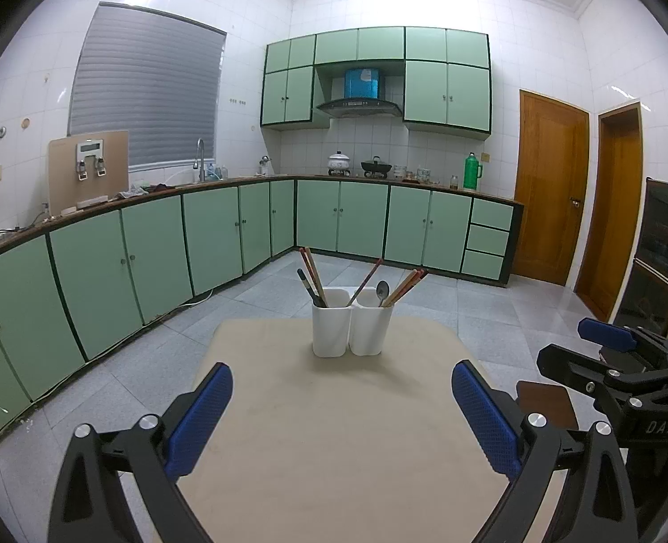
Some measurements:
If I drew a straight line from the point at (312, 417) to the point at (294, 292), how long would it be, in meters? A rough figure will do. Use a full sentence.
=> Taking depth into account, the point at (312, 417) and the point at (294, 292) are 1.58 m apart.
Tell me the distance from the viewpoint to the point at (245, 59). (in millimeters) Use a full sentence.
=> The point at (245, 59) lies at roughly 2103 mm from the camera.
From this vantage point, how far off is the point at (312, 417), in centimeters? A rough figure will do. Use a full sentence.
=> The point at (312, 417) appears at a camera distance of 38 cm.
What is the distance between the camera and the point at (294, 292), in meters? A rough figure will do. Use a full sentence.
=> The point at (294, 292) has a depth from the camera of 1.95 m.
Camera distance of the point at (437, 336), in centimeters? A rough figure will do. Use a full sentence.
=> The point at (437, 336) lies at roughly 60 cm from the camera.
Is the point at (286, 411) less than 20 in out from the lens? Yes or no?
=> yes
